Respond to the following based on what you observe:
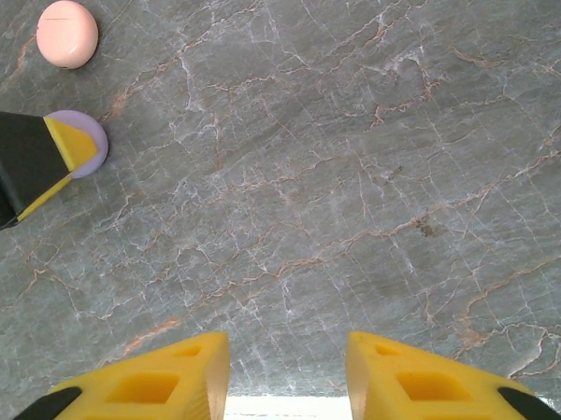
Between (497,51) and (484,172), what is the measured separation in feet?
0.22

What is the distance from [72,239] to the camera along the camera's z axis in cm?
28.7

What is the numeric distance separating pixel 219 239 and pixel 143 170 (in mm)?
80

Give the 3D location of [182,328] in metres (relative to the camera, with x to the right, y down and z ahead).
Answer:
(-0.068, 0.082, 0.254)

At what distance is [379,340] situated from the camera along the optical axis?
8.3cm

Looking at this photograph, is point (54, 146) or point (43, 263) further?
point (43, 263)

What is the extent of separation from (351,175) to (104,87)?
20.4 cm

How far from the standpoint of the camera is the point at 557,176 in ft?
0.62

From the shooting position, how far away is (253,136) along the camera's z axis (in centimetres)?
24.3

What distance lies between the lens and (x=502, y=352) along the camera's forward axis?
19.3 cm

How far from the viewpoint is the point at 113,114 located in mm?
280

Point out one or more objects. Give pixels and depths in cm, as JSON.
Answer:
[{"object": "lilac case", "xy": [98, 140], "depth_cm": 26.4}, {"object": "pink case", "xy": [68, 34], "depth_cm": 27.2}]

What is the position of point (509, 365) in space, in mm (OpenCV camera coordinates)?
(123, 83, 192)

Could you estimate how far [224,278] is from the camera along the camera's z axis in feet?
0.81

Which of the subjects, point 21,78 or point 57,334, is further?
point 21,78

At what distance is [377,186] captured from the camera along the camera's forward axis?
217mm

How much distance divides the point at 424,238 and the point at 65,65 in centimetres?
28.8

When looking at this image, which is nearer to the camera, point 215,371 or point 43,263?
point 215,371
